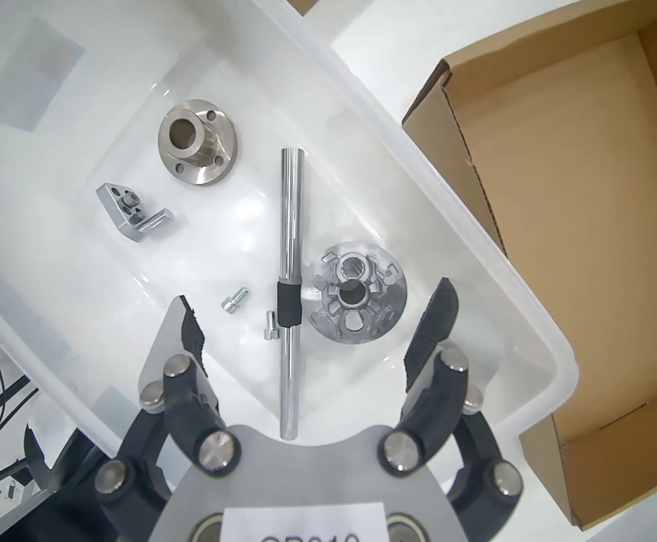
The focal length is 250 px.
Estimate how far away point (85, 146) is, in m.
0.180
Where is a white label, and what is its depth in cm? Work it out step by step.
Location: (345, 522)
Opposite edges: (222, 522), (385, 522)
Span in the image = 385 - 222 = 163 px
True span ≈ 3.2 cm
Distance from the camera = focal length · true span / span in the image = 250 · 3.2 / 163 = 4.9 cm
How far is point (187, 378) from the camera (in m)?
0.077
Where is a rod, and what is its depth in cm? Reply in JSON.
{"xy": [288, 287], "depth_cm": 17.9}
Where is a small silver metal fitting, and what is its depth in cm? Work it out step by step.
Location: (231, 304)
Opposite edges: (225, 310), (246, 288)
Span in the image = √((246 - 225)² + (310 - 288)²) = 30 px
True span ≈ 2.4 cm
Distance from the camera = focal length · true span / span in the image = 250 · 2.4 / 30 = 20.0 cm
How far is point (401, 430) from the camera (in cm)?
6.2
